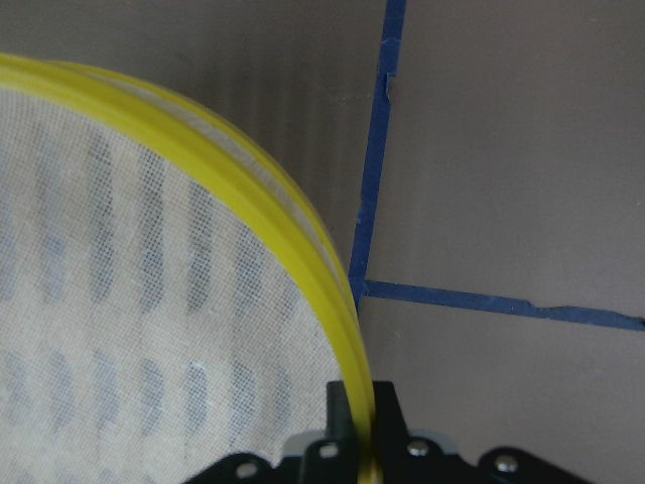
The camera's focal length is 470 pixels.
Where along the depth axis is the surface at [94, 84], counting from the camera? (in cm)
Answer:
Around 11 centimetres
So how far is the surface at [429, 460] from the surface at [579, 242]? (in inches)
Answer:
Around 8 inches
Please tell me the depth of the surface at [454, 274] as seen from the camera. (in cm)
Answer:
Around 27 centimetres
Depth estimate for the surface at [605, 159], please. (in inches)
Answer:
Around 10 inches
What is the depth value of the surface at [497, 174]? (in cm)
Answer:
Around 26 centimetres
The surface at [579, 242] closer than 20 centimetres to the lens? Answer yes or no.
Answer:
No
